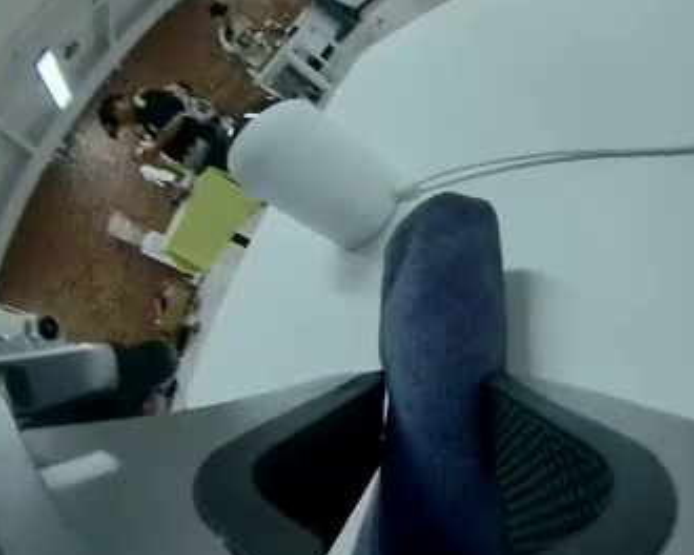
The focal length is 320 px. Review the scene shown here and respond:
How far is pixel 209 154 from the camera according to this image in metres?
2.123

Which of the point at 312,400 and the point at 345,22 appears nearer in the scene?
the point at 312,400

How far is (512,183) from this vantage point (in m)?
0.136

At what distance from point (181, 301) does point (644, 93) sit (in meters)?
4.453

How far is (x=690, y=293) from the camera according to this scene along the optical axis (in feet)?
0.205

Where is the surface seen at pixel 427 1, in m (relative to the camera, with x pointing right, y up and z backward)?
(0.674, 2.854, -2.483)

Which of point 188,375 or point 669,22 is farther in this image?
point 188,375

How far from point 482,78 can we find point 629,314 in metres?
0.194

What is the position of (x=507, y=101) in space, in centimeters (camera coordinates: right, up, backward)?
(9.5, 10.8, -15.8)

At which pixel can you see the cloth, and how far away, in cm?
(442,389), 8.4 cm

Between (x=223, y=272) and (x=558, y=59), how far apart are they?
3615 millimetres

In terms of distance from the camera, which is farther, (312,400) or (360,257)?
(360,257)

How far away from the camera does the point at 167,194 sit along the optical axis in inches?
162.83

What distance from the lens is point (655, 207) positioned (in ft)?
0.253

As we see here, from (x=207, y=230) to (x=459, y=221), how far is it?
85.46 inches

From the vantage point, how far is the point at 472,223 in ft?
0.304

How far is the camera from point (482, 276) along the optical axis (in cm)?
9.0

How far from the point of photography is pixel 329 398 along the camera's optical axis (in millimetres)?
89
